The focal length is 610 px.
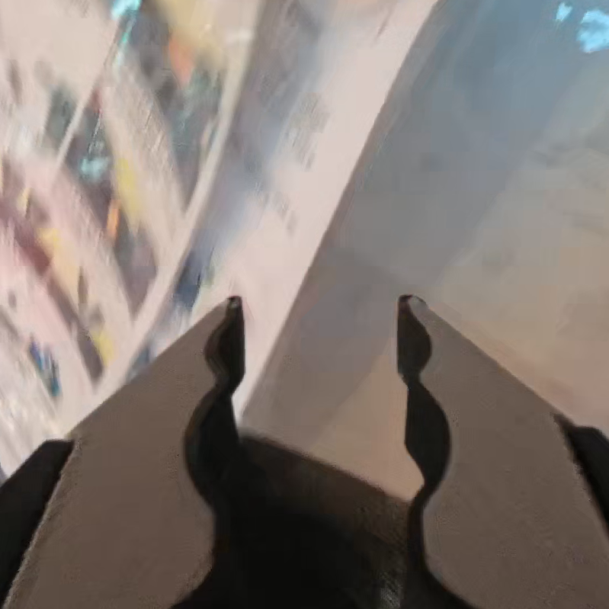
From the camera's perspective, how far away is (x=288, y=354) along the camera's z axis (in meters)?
0.366

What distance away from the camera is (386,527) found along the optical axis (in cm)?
42.3

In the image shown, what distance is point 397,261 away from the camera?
0.319 meters

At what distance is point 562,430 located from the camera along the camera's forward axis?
0.302 feet

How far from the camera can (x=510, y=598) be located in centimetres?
6.5
